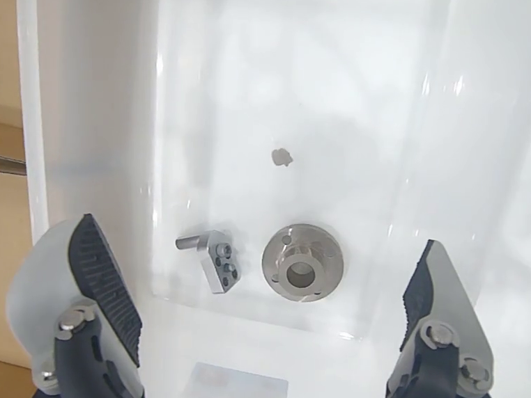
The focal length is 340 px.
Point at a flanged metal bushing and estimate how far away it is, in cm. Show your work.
Location: (302, 262)
Edges: (262, 263), (343, 263)
Span in pixels = 343 - 262 = 81 px
True span ≈ 5.2 cm
Distance = focal length × true span / span in pixels = 340 × 5.2 / 81 = 21.8 cm
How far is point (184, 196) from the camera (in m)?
0.230
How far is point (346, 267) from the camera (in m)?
0.224
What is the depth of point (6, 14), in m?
0.211
